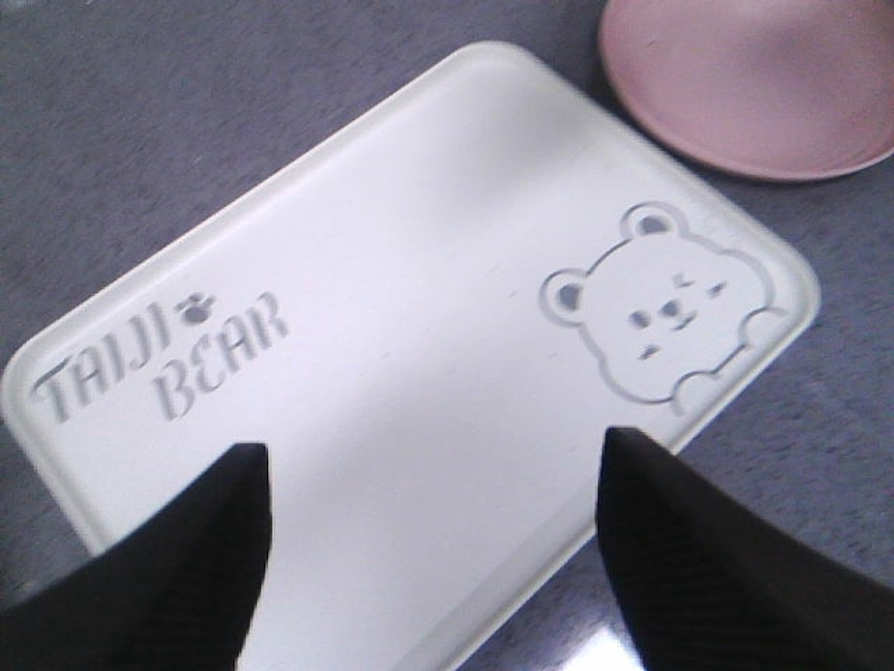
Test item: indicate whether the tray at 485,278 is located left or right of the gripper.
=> right
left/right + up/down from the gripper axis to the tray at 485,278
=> right 3.5cm / down 5.8cm
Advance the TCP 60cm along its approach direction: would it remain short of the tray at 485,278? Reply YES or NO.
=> NO
